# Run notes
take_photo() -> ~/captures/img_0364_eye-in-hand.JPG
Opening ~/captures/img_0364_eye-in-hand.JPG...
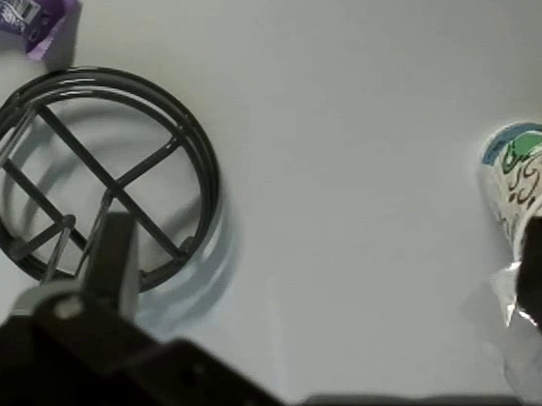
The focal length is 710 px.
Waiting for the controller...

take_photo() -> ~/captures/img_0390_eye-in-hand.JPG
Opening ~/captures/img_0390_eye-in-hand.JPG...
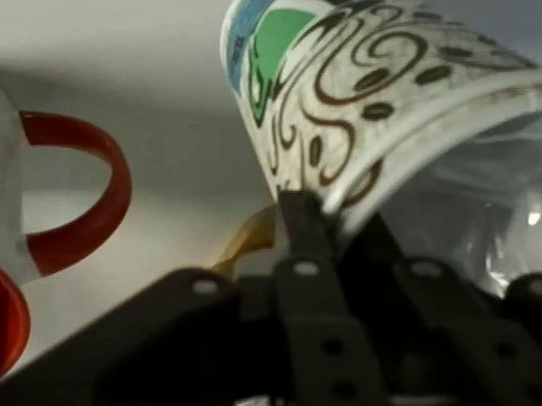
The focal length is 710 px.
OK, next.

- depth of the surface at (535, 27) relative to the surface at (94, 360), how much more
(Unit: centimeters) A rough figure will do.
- 23 centimeters
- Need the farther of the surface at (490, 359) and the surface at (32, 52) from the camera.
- The surface at (32, 52)
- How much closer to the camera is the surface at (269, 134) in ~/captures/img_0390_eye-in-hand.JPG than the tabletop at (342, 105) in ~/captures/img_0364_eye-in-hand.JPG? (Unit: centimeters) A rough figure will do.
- 29 centimeters
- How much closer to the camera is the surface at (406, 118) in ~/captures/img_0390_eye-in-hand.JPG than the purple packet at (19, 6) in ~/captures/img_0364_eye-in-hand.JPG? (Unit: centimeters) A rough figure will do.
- 26 centimeters
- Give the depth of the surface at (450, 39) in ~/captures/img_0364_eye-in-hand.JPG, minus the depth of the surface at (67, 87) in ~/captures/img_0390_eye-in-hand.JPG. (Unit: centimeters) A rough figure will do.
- 17 centimeters
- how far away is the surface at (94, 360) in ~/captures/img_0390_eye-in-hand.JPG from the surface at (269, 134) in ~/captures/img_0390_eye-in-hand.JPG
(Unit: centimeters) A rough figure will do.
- 10 centimeters
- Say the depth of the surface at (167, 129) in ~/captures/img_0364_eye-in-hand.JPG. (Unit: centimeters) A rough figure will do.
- 47 centimeters
